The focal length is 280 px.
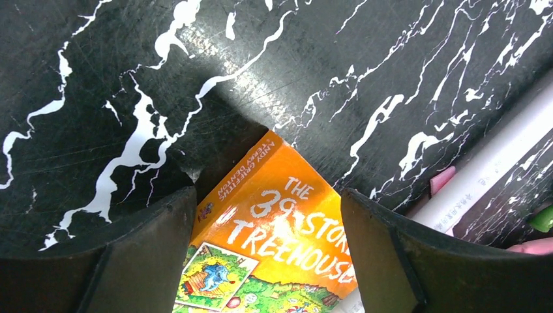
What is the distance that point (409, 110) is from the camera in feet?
0.633

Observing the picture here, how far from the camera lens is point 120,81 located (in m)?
0.117

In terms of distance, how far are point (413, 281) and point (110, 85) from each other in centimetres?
12.8

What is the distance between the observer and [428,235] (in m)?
0.083

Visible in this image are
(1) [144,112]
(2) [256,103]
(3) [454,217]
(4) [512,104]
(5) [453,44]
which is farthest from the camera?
(4) [512,104]

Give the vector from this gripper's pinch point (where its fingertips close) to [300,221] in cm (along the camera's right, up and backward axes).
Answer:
(1.9, -1.7, -0.8)

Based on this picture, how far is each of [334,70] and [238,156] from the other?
0.235 feet

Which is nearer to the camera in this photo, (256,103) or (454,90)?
(256,103)

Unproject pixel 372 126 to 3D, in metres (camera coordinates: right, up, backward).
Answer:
(0.067, 0.021, -0.185)

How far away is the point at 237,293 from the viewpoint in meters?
0.161

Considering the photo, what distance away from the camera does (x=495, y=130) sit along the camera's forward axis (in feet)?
0.794

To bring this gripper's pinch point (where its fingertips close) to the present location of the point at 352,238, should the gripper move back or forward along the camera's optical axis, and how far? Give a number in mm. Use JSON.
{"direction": "back", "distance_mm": 21}

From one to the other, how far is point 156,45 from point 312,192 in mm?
103

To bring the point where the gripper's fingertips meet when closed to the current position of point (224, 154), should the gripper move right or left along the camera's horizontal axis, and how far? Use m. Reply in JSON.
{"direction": "left", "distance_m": 0.022}

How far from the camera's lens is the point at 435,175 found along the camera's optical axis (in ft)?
0.776

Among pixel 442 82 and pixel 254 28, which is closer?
pixel 254 28

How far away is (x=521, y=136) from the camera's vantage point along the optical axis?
0.224 metres

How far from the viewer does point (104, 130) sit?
12.1cm

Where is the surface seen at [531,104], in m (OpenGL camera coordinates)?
(0.218, 0.046, -0.232)

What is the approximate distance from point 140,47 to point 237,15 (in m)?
0.044

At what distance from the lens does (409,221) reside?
0.095 m

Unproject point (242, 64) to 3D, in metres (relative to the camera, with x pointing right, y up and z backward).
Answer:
(-0.014, 0.045, -0.134)

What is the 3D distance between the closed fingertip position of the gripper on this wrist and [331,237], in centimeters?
5.6

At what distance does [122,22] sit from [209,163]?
0.073 metres

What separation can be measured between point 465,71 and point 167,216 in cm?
22.0

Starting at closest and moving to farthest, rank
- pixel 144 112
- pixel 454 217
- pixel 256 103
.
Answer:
1. pixel 144 112
2. pixel 256 103
3. pixel 454 217

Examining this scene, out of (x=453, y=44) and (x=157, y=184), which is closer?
(x=157, y=184)
